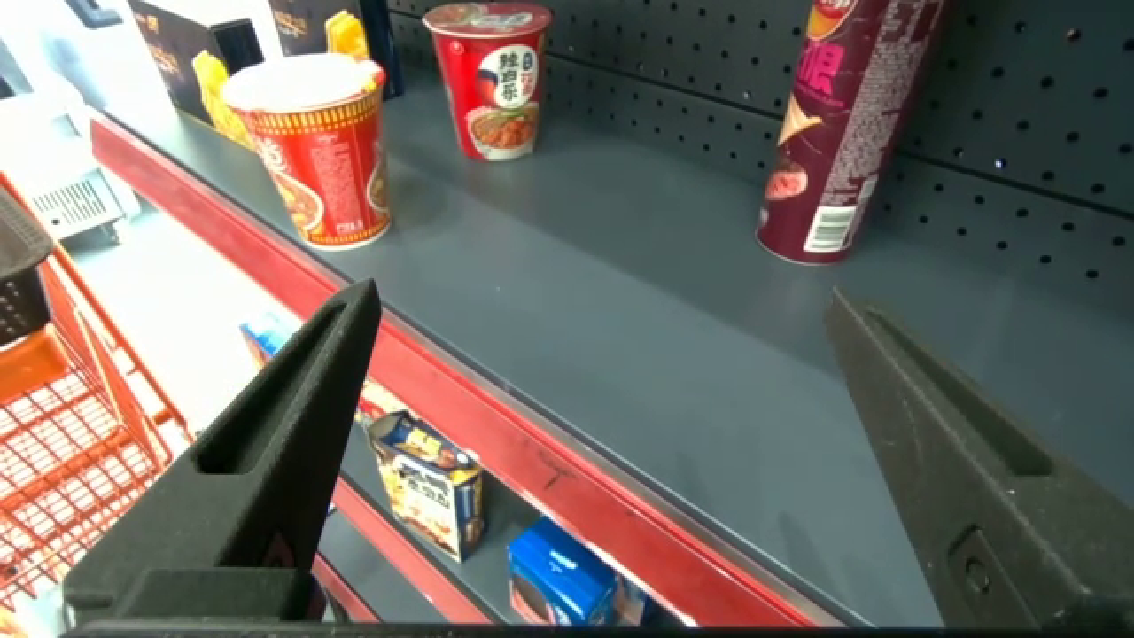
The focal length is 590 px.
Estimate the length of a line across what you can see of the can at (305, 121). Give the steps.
True size ~ 13.1 cm
Opposite edges: (303, 56), (310, 244)
Apparent size = sqrt((310 - 303)**2 + (244 - 56)**2) = 188 px
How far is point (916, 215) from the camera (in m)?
0.471
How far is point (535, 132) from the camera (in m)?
0.554
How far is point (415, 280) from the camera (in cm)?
41.8
